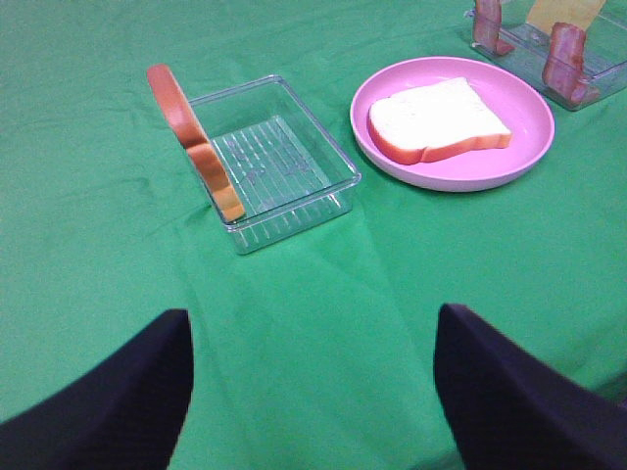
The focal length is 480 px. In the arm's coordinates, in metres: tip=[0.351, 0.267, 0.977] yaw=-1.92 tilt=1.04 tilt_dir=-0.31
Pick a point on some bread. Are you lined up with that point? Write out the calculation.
Bread: pixel (432, 122)
Where the gripper would land, going straight down: below the picture
Gap right in the picture ≈ 0.122 m
Gap up in the picture ≈ 0.349 m
Picture right, in the arm's axes = (cos(yaw), sin(yaw)) = (cos(-1.92), sin(-1.92)) = (-0.342, -0.940)
Picture up, in the arm's axes = (-sin(yaw), cos(yaw)) = (0.940, -0.342)
Move = gap right × picture right + gap up × picture up = 0.122 × (-0.342, -0.940) + 0.349 × (0.940, -0.342) = (0.286, -0.234) m
New position = tip + move = (0.351, 0.267) + (0.286, -0.234) = (0.637, 0.033) m
Distance to move = √(0.286² + (-0.234)²) = 0.370 m
Lined up (within 0.02 m)? 0.370 ≥ 0.02, so no
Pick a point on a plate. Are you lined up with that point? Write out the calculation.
Plate: pixel (475, 170)
Where the gripper would land, going straight down: below the picture
Gap right in the picture ≈ 0.160 m
Gap up in the picture ≈ 0.294 m
Picture right, in the arm's axes = (cos(yaw), sin(yaw)) = (cos(-1.92), sin(-1.92)) = (-0.342, -0.940)
Picture up, in the arm's axes = (-sin(yaw), cos(yaw)) = (0.940, -0.342)
Move = gap right × picture right + gap up × picture up = 0.160 × (-0.342, -0.940) + 0.294 × (0.940, -0.342) = (0.222, -0.251) m
New position = tip + move = (0.351, 0.267) + (0.222, -0.251) = (0.573, 0.016) m
Distance to move = √(0.222² + (-0.251)²) = 0.335 m
Lined up (within 0.02 m)? 0.335 ≥ 0.02, so no
